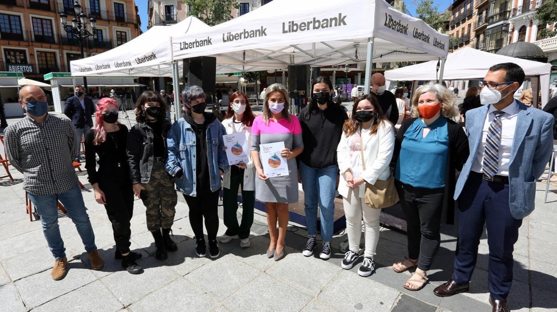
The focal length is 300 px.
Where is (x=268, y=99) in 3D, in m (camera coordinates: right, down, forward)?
(-0.10, -0.57, 3.00)

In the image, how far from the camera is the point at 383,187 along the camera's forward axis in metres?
2.77

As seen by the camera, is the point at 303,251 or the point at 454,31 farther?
the point at 454,31

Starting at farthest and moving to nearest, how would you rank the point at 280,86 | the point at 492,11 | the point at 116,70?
the point at 492,11 > the point at 116,70 > the point at 280,86

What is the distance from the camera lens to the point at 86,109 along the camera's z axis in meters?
7.46

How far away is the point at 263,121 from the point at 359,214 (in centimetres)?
135

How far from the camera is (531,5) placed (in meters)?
28.9

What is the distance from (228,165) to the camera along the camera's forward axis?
129 inches

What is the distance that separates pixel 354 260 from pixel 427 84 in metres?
1.88

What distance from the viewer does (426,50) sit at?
4.01 metres

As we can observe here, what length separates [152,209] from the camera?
314cm

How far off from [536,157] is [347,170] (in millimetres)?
1420

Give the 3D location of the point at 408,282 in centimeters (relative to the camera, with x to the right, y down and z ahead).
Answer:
(121, 117, 280)

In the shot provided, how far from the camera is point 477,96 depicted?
25.3 ft

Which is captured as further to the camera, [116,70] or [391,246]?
[116,70]

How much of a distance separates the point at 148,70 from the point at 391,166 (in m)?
7.90

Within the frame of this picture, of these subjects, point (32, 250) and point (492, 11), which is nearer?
point (32, 250)

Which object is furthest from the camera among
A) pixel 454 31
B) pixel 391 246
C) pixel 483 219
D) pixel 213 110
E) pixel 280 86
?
pixel 454 31

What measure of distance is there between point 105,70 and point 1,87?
26.3 meters

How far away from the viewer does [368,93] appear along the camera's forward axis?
3076 mm

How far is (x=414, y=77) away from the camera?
10094mm

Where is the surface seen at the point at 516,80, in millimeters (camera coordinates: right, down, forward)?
(1730, -546, 2186)

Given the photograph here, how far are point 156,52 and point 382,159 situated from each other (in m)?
4.04
